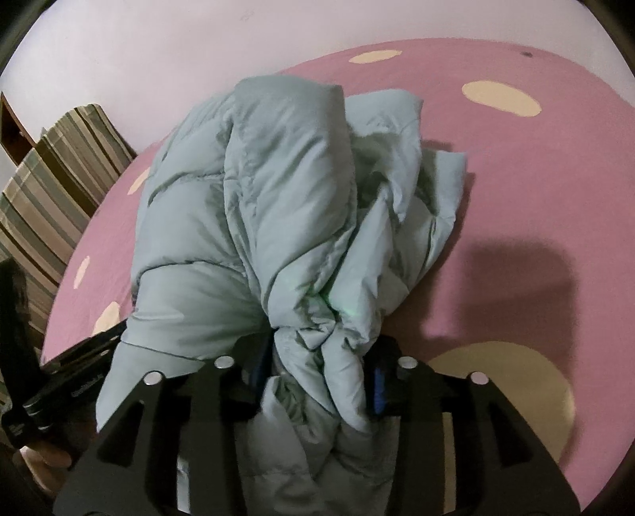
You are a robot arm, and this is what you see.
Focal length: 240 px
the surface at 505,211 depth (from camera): 11.4 cm
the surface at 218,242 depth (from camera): 10.6 cm
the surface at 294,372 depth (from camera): 8.0 cm
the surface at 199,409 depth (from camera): 5.2 cm
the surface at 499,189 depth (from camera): 12.3 cm
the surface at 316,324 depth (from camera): 8.7 cm
